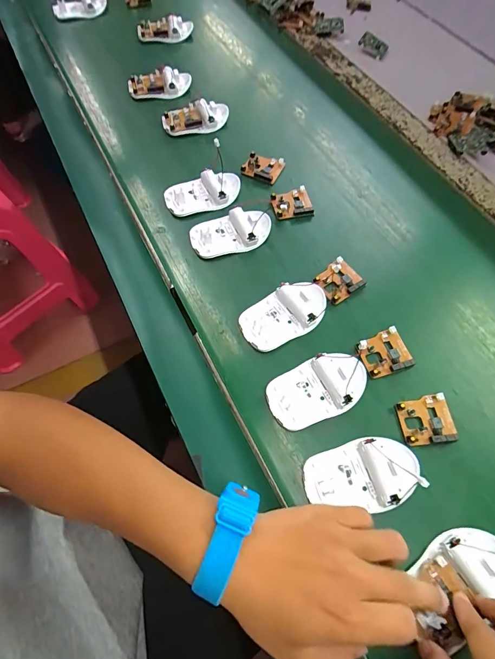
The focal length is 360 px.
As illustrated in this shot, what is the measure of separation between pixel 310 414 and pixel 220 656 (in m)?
0.350

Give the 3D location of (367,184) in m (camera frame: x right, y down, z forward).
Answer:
(0.164, -0.197, 0.488)

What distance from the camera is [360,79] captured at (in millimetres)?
611

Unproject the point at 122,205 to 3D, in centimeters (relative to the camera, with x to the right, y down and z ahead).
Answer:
(-16.2, -16.1, 46.5)

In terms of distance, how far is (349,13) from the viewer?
72.9 centimetres

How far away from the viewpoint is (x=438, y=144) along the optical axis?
531 millimetres

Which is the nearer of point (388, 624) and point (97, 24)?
point (388, 624)

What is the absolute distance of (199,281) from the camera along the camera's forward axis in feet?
1.337

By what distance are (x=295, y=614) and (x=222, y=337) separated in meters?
0.236

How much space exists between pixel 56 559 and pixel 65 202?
137.9 centimetres

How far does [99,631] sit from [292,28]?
0.965 m

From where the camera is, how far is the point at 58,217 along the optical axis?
1.476m

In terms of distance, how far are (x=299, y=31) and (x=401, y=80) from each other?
0.217 metres

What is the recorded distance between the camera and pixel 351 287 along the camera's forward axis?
1.312ft

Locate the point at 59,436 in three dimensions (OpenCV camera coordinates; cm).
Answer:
(-14.4, 8.3, 27.5)

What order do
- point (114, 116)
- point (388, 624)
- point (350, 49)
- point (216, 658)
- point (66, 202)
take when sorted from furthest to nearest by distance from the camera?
point (66, 202), point (350, 49), point (114, 116), point (216, 658), point (388, 624)

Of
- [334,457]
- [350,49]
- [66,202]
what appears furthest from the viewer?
[66,202]

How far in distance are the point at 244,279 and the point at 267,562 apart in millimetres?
271

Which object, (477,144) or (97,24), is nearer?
(477,144)

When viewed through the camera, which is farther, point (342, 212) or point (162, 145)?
point (162, 145)

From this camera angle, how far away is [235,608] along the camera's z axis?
225 mm

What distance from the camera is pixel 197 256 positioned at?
422 millimetres

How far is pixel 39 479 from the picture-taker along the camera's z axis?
26.6cm
